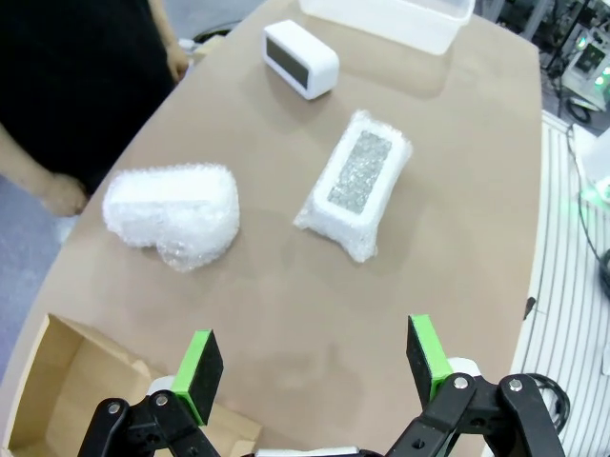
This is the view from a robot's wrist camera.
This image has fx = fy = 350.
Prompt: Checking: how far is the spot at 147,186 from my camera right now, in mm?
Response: 338 mm, roughly.

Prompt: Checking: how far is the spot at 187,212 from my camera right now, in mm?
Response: 328 mm, roughly.

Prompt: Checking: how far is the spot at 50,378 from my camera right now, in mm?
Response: 287 mm, roughly.

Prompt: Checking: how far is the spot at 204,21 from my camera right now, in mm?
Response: 1970 mm, roughly.

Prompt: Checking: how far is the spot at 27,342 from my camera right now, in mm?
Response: 340 mm, roughly.

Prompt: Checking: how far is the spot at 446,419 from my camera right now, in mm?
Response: 78 mm, roughly.

